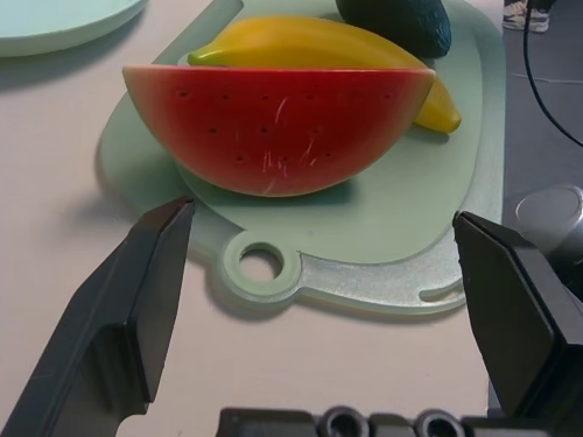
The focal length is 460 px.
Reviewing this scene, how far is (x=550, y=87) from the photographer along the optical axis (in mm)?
1981

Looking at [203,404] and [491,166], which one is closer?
[203,404]

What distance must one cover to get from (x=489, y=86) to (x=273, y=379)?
0.863 feet

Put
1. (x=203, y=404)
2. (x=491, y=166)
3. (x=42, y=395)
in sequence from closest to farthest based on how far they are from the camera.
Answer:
(x=42, y=395), (x=203, y=404), (x=491, y=166)

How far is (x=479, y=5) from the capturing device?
1.347ft

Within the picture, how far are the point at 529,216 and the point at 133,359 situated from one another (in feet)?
1.286

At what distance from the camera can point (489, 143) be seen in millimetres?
289

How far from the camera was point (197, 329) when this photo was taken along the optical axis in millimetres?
190

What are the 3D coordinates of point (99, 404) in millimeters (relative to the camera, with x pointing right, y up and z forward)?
(-33, -32, 80)

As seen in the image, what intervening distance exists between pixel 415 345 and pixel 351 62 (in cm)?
17.0

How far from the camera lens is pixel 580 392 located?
0.264 ft

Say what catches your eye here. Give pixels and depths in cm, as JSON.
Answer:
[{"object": "watermelon", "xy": [276, 127], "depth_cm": 19.6}]

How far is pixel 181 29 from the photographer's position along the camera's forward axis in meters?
0.309

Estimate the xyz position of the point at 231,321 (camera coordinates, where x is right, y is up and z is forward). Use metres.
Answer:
(-0.025, -0.043, 0.195)

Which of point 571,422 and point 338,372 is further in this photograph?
point 338,372

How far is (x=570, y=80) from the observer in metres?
2.035

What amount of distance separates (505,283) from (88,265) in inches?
6.56

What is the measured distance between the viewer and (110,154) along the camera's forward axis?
0.765ft
